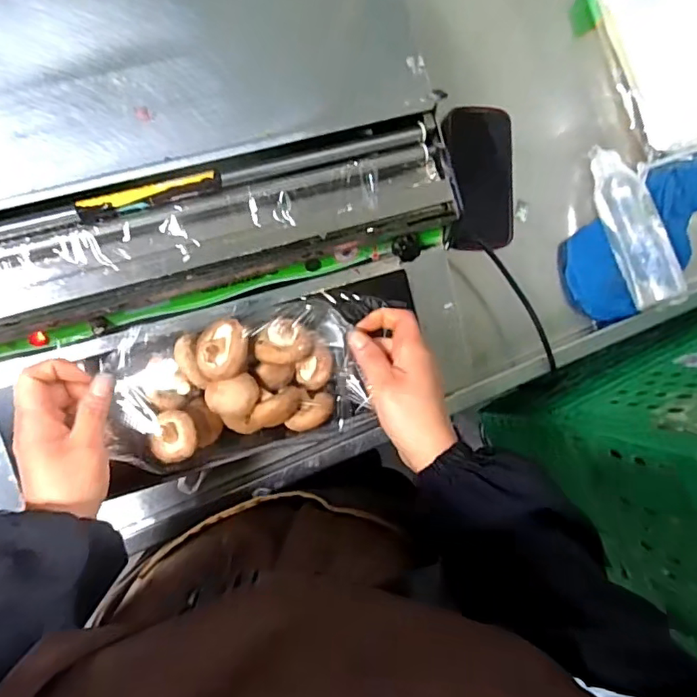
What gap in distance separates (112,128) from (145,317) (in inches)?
6.30

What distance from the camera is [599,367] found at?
2.311 ft

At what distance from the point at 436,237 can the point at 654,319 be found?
305 mm

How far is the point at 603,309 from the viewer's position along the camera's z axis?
0.67 metres

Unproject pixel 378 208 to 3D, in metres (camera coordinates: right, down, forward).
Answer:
(0.026, -0.122, 0.467)

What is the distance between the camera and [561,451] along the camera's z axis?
60.6cm

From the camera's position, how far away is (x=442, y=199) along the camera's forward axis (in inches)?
18.71

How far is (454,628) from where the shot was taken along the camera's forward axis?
27.9cm

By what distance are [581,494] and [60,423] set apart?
51.5 cm

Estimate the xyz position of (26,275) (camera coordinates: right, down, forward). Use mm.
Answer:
(-258, -59, 424)

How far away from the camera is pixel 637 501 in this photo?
0.51 m

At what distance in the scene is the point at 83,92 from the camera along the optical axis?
419 millimetres

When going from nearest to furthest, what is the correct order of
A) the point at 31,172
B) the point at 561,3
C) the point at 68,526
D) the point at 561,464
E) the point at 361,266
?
the point at 68,526 < the point at 31,172 < the point at 361,266 < the point at 561,464 < the point at 561,3

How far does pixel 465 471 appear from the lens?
406mm

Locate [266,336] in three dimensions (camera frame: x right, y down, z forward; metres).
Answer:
(-0.069, -0.010, 0.448)

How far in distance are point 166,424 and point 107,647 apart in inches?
8.57

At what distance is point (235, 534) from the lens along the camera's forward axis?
0.40 m

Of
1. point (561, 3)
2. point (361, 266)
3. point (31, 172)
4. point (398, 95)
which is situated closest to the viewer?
point (31, 172)

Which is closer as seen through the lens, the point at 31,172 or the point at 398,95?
the point at 31,172

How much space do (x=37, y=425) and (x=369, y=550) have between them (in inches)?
9.95

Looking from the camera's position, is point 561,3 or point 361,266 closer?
point 361,266

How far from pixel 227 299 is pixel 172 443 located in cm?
14.0

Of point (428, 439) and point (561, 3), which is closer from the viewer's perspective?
point (428, 439)
